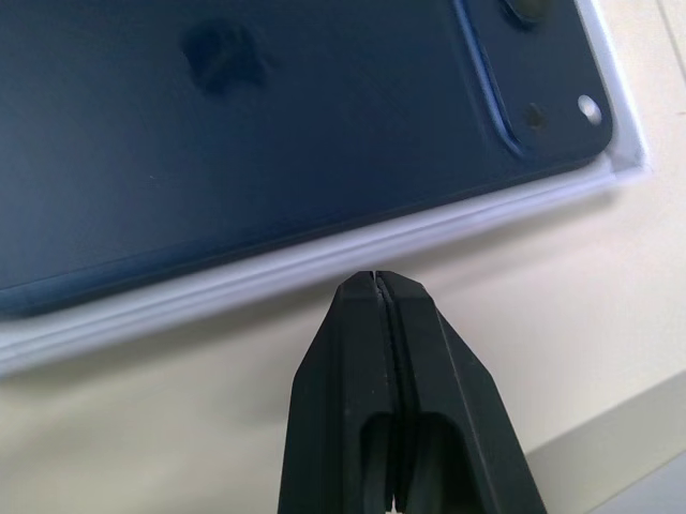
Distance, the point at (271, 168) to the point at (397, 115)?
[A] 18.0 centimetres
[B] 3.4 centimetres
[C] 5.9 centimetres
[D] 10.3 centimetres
B

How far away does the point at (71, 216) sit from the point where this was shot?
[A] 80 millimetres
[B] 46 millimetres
A

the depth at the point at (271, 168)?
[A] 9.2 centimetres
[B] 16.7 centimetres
A

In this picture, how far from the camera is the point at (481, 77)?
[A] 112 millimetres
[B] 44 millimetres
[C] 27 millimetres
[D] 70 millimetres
A

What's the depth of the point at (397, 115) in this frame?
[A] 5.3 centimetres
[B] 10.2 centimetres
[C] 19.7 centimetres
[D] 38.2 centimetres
B

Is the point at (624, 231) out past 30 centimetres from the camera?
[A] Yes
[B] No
B

